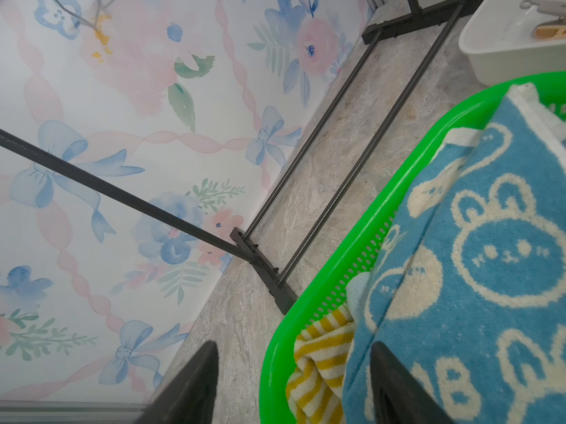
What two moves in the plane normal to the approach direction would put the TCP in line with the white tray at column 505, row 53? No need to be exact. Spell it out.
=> Right twenty-three centimetres and up twelve centimetres.
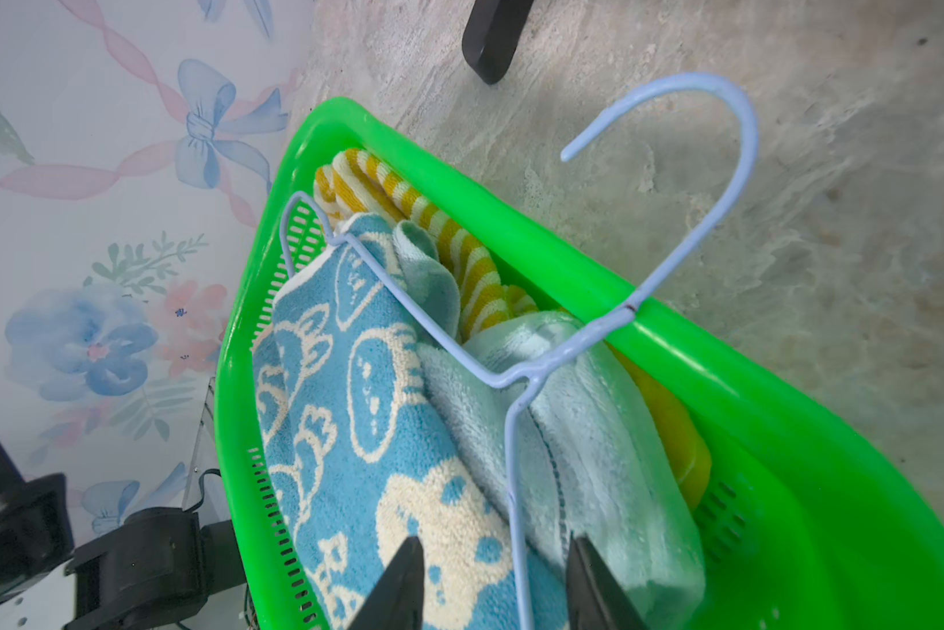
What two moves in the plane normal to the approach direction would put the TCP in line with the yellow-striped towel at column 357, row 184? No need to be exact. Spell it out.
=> Left nine centimetres and up six centimetres.
